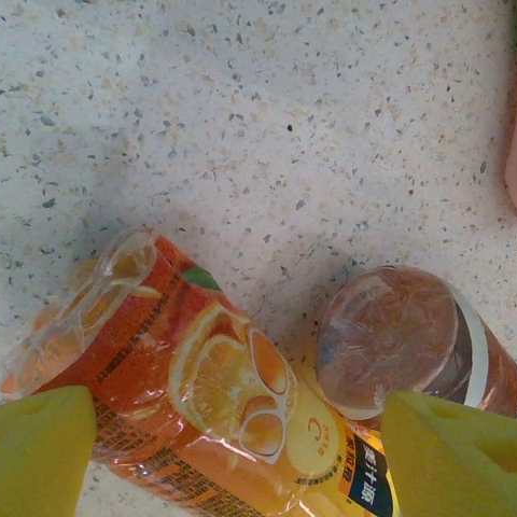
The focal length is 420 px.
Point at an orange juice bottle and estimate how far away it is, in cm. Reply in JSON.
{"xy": [207, 420], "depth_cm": 10.3}
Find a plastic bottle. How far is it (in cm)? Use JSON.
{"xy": [399, 331], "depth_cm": 13.9}
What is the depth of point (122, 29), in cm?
13.2
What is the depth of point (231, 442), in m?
0.107
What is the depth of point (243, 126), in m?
0.152
